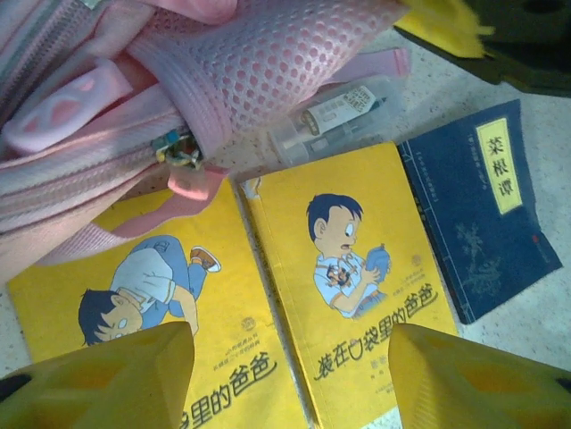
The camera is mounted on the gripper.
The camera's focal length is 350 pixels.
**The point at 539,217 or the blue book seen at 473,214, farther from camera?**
the point at 539,217

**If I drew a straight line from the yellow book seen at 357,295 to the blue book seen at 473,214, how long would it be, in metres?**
0.153 m

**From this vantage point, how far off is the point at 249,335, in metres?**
0.242 m

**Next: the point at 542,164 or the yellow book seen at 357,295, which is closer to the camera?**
the yellow book seen at 357,295

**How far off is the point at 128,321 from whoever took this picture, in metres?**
0.219 m

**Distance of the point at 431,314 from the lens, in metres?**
0.300 m

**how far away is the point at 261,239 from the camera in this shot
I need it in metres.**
0.257 m

